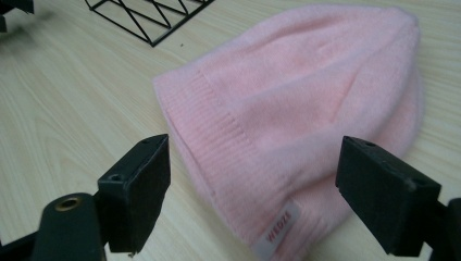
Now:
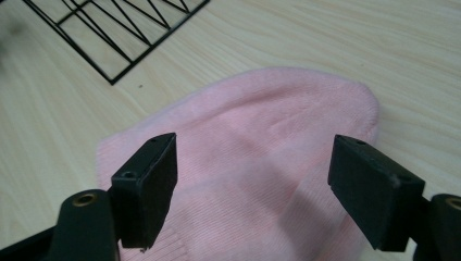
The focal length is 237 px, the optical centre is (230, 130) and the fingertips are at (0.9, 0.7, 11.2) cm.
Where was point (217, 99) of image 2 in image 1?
[270, 28]
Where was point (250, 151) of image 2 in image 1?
[302, 69]
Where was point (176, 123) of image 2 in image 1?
[233, 49]
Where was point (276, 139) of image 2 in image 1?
[324, 58]
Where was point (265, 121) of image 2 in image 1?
[314, 44]
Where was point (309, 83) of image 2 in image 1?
[349, 11]
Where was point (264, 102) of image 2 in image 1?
[310, 31]
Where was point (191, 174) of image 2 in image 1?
[251, 88]
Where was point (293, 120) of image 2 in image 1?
[337, 41]
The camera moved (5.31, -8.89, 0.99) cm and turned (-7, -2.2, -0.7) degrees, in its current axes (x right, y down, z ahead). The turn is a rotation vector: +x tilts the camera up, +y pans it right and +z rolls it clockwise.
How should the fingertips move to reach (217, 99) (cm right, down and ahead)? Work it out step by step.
Same point in image 1: (270, 28)
Lens distortion: small
With the camera's turn undone = (270, 28) rotated by (7, 2.2, 0.7) degrees = (284, -9)
Disparity in y = -9 − 99 = -108 px
Pixels from centre = -9 − 130 = -139 px
Depth = (focal length × move down − pixels from centre × move ahead) ÷ disparity = (237 × (-8.89) − (-139) × 0.99) ÷ (-108) = (-2106.93 − (-137.61)) ÷ (-108) = -1969.32 ÷ (-108) = 18.2 cm
Right of the camera = (x − centre x) × depth ÷ focal length = (217 − 230) × 18.2 ÷ 237 = -1.0 cm
Down from the camera = (y − centre y) × depth ÷ focal length = (99 − 130) × 18.2 ÷ 237 = -2.4 cm
From the fingertips = (right, down, depth) − fingertips = (-1.0, -2.4, 18.2) − (0.9, 0.7, 11.2) = (-1.9, -3.1, 7.0) cm
Is that point where the fingertips would close? no
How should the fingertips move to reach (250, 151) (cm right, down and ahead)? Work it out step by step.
Same point in image 1: (302, 69)
Lens distortion: small
With the camera's turn undone = (302, 69) rotated by (7, 2.2, 0.7) degrees = (316, 37)
Disparity in y = 37 − 151 = -114 px
Pixels from centre = 37 − 130 = -93 px
Depth = (focal length × move down − pixels from centre × move ahead) ÷ disparity = (237 × (-8.89) − (-93) × 0.99) ÷ (-114) = (-2106.93 − (-92.07)) ÷ (-114) = -2014.86 ÷ (-114) = 17.7 cm
Right of the camera = (x − centre x) × depth ÷ focal length = (250 − 230) × 17.7 ÷ 237 = 1.5 cm
Down from the camera = (y − centre y) × depth ÷ focal length = (151 − 130) × 17.7 ÷ 237 = 1.6 cm
From the fingertips = (right, down, depth) − fingertips = (1.5, 1.6, 17.7) − (0.9, 0.7, 11.2) = (0.6, 0.9, 6.5) cm
Is that point where the fingertips would close? no
